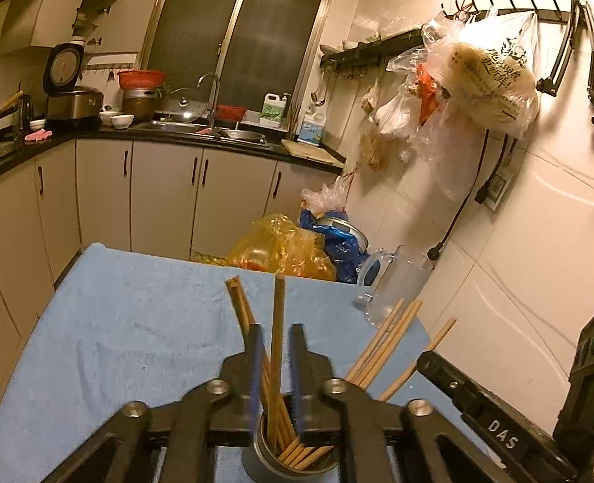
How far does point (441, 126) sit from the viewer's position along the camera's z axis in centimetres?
55.1

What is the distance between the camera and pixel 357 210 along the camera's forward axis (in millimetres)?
1188

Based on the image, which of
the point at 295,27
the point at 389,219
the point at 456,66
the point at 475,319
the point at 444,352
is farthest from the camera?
the point at 295,27

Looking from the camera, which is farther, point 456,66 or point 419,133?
point 419,133

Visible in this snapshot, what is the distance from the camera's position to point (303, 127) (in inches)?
64.43

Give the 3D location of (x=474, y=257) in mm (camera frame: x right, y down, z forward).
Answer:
(434, 30, 566)

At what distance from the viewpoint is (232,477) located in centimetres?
20.0

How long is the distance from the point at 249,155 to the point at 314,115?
62.0 cm

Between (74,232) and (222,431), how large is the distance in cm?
168.5

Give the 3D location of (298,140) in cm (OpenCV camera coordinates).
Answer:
(1.5, -64.6, 168.1)

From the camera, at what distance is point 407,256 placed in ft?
1.48

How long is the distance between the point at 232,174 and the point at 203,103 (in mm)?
731

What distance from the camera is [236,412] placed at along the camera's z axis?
0.07 m

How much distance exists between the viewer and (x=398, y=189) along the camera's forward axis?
0.92 metres

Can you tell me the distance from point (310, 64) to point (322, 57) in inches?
3.78

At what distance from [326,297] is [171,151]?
3.527ft

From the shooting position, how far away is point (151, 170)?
1199 millimetres

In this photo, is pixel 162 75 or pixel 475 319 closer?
pixel 475 319

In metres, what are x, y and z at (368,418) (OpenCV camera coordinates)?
(0.021, 0.048, 0.062)

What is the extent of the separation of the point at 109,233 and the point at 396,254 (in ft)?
4.95

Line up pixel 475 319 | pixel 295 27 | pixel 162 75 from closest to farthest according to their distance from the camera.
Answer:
pixel 475 319
pixel 162 75
pixel 295 27

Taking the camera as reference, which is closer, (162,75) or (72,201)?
(72,201)

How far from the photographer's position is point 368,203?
1105 mm
